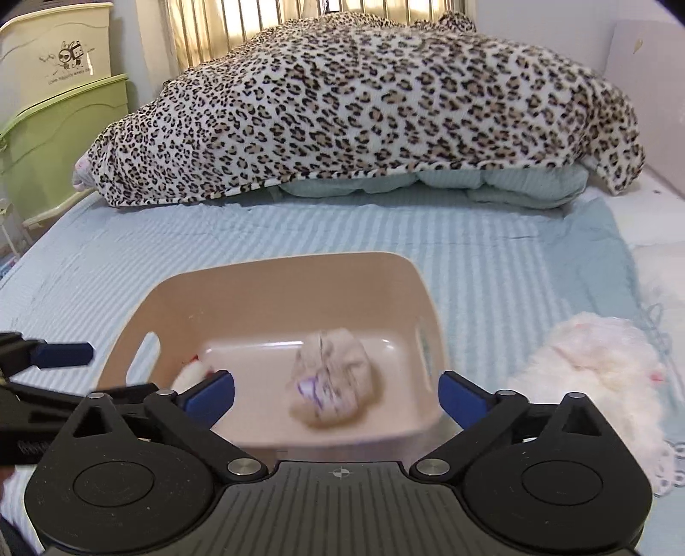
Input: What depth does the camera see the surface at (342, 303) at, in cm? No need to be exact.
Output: Maybe 36 cm.
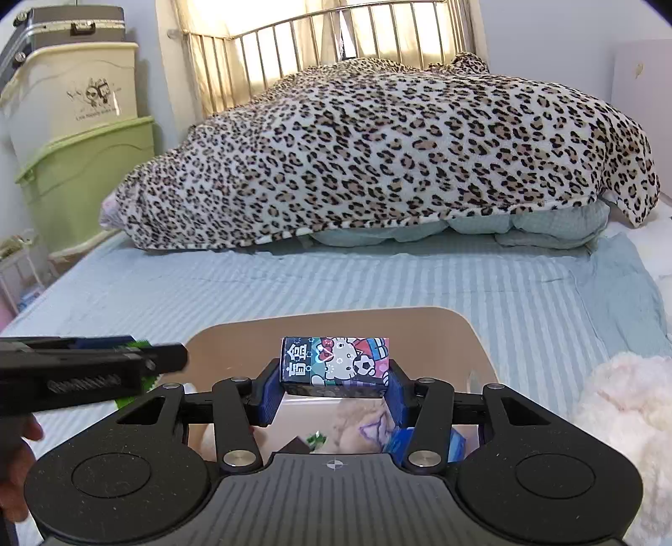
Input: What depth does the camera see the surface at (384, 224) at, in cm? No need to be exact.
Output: Maybe 60 cm.
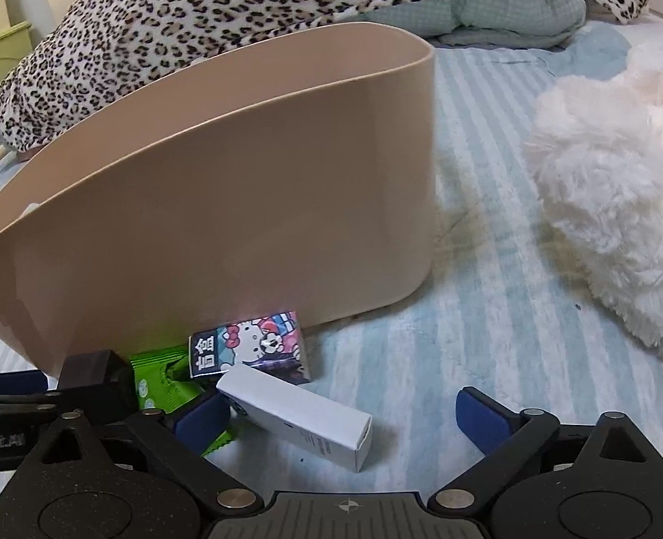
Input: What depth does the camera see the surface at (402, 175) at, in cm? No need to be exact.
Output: Maybe 13 cm.
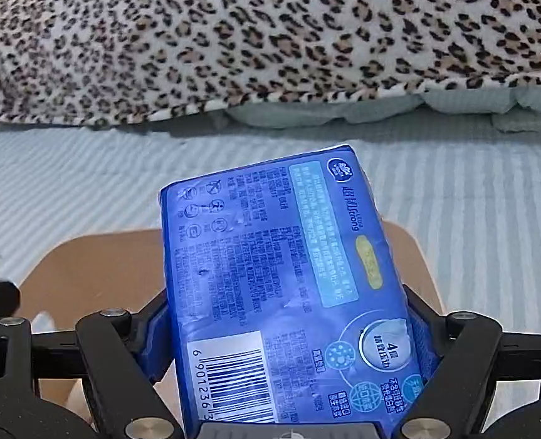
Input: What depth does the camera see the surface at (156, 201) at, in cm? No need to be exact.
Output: Maybe 59 cm.
